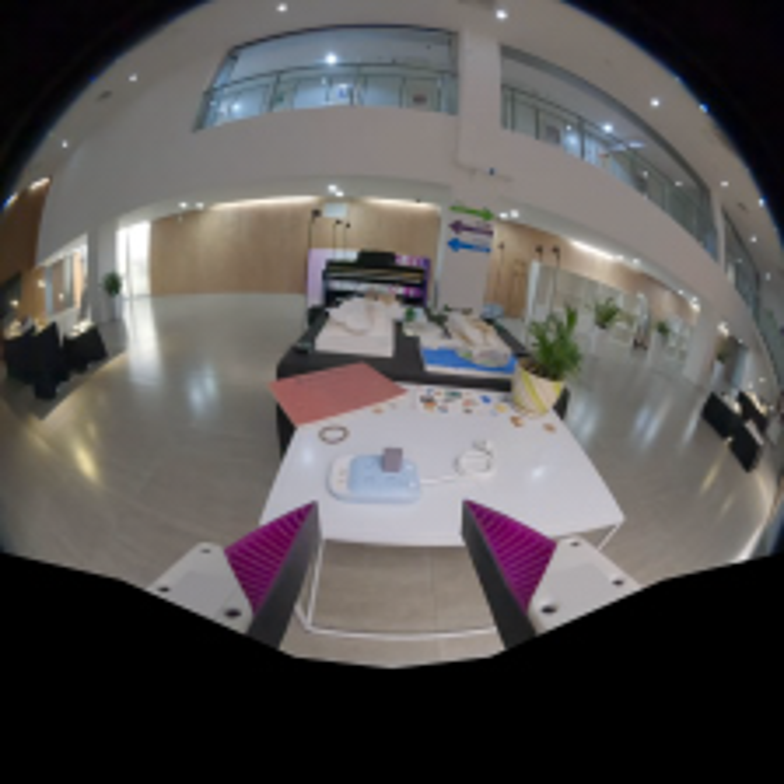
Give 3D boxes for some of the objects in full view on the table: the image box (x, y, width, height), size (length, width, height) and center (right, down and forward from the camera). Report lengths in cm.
1. light blue power strip: [329, 455, 91, 49], [17.8, 9.2, 3.4], [-3.9, 18.5, 60.5] cm

